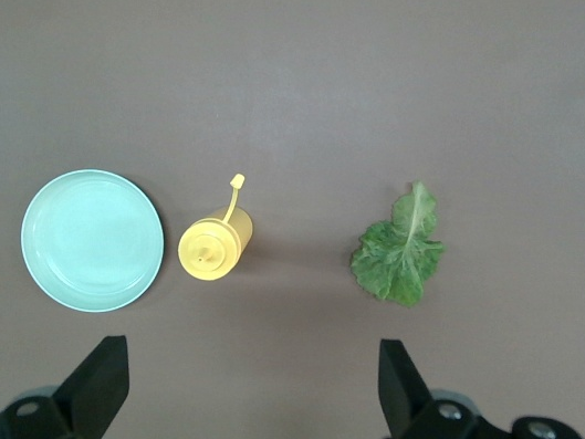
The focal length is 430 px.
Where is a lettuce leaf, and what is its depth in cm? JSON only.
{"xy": [395, 259], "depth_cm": 58.7}
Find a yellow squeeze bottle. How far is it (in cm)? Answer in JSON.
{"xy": [212, 242], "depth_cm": 43.4}
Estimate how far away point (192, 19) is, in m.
0.586
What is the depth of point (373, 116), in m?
0.590
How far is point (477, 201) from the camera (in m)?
0.595
